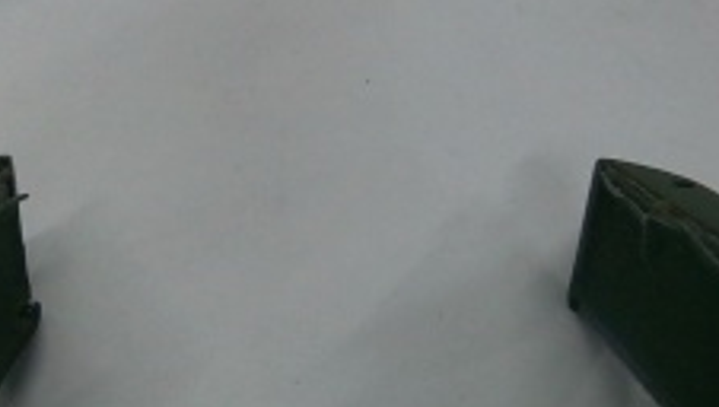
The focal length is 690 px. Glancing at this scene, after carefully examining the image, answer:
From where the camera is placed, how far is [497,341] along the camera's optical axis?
0.341 feet

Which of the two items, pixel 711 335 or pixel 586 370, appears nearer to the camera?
pixel 711 335

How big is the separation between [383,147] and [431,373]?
0.122 ft

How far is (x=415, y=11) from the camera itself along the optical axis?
129 mm

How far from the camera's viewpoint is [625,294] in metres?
0.089

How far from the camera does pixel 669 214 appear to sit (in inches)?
3.25

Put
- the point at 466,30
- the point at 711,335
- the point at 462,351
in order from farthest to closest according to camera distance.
the point at 466,30 → the point at 462,351 → the point at 711,335

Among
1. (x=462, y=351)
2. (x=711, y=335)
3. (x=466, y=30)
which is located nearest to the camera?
(x=711, y=335)

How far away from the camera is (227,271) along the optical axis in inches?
4.01

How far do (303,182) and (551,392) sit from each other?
4.7 cm

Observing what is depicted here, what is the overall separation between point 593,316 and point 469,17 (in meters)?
0.059

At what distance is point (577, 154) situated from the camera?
12.0 centimetres

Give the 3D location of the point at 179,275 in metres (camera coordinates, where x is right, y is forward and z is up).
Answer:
(-0.027, 0.101, -0.011)

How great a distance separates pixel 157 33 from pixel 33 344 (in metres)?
0.058

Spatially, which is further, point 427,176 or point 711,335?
point 427,176

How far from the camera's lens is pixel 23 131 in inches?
4.20

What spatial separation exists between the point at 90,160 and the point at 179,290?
2.7 cm

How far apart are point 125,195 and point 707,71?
0.341 feet

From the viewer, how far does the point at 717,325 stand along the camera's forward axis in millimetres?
75

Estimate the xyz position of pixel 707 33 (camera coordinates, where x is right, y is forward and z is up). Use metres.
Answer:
(0.063, 0.136, 0.031)

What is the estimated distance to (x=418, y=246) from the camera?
0.109 metres

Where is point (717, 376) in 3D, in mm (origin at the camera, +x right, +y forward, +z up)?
(36, 75, -18)
